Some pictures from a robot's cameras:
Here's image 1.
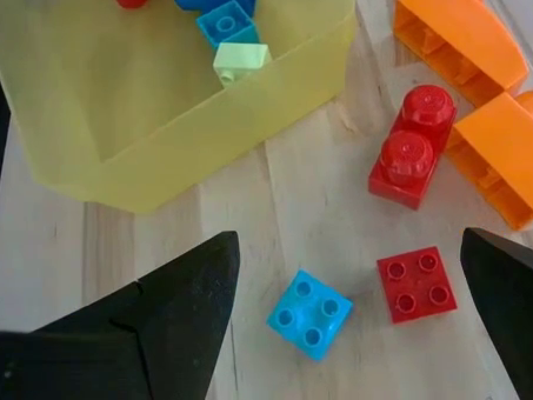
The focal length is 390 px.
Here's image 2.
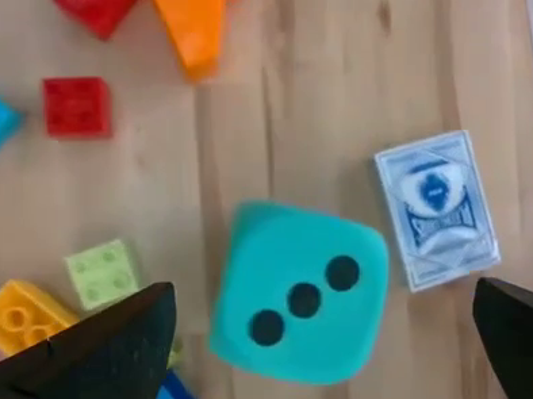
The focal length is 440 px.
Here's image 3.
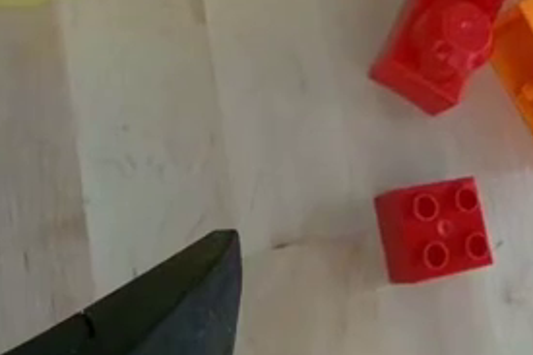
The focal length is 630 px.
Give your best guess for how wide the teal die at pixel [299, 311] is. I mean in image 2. 7.9 cm
